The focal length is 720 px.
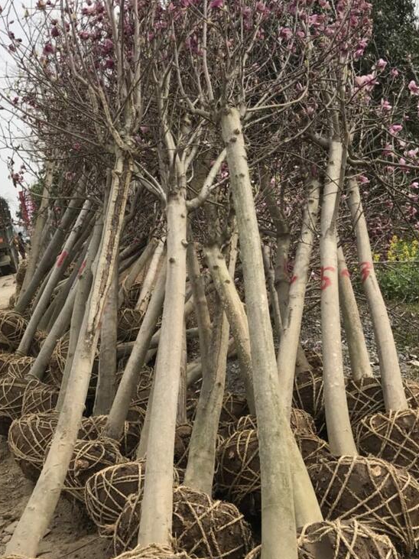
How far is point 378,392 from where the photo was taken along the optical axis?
4.26 metres

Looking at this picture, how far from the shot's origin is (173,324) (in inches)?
145

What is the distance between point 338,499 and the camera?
10.7 feet

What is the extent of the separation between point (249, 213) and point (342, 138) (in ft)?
5.61

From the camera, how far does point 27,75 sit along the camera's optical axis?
5348 mm

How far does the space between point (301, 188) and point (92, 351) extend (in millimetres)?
2573

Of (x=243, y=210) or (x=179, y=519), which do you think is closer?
(x=179, y=519)

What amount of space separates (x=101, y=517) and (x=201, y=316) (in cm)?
139

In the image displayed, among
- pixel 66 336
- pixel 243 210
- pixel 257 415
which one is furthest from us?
pixel 66 336

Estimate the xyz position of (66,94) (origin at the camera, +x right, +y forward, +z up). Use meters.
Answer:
(-0.93, 4.65, 1.19)

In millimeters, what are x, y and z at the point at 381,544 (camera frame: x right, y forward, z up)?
(669, 2771, -1035)

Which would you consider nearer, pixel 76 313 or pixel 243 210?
pixel 243 210

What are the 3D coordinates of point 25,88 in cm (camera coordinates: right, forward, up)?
(-150, 585, 155)

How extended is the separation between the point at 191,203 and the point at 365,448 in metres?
1.67

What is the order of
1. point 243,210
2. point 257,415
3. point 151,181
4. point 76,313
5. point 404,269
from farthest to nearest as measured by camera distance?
point 404,269 → point 76,313 → point 151,181 → point 243,210 → point 257,415

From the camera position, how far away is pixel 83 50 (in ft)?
15.9

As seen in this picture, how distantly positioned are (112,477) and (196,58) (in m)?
2.59

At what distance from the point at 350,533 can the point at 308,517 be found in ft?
0.83

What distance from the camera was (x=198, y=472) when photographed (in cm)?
356

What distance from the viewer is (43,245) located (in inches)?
355

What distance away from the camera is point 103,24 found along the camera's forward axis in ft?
16.1

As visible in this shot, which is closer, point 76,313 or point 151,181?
point 151,181

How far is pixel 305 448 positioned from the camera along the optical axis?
392 cm
